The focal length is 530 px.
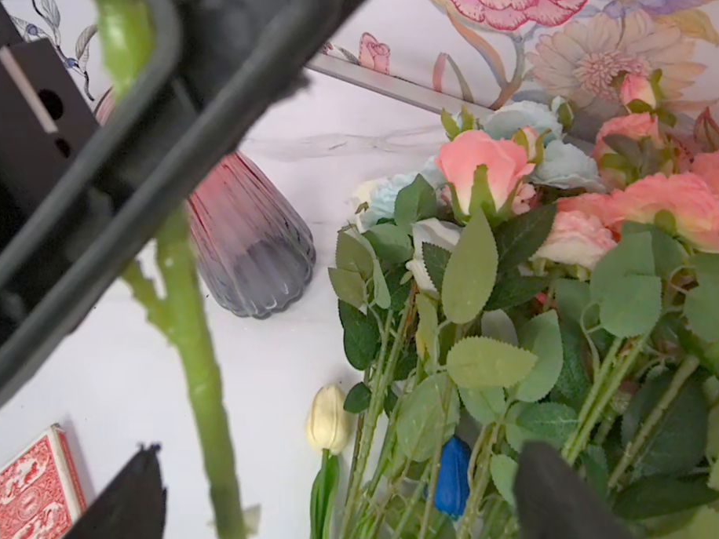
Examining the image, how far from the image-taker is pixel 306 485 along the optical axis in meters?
0.416

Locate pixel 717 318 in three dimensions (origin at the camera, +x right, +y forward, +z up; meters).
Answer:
(0.198, 0.308, -0.023)

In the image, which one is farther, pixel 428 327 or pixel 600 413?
pixel 428 327

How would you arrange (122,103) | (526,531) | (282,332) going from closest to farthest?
1. (122,103)
2. (526,531)
3. (282,332)

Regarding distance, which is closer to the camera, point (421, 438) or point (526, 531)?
point (526, 531)

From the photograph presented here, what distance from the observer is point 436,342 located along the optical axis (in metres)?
0.360

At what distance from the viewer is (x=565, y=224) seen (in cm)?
34.9

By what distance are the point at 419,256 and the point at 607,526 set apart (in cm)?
31.1

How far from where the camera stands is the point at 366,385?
41.5 centimetres

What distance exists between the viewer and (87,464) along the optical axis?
464mm

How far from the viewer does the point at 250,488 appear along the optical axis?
424 mm

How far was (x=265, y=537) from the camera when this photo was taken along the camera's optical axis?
1.335 feet

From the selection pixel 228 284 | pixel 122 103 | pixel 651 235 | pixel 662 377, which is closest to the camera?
pixel 122 103

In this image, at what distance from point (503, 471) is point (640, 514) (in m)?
0.071

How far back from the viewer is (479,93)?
0.554 metres

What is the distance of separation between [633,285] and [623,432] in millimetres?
81

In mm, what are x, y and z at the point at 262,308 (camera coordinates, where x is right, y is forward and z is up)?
(-84, 453, -28)

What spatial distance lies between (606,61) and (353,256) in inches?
10.32

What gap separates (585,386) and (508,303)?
62mm

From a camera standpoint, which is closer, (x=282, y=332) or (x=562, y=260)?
(x=562, y=260)

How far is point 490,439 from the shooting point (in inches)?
13.18

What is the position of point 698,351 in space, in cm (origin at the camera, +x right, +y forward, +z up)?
(19.7, 32.6, -4.2)

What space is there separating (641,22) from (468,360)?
0.902 feet
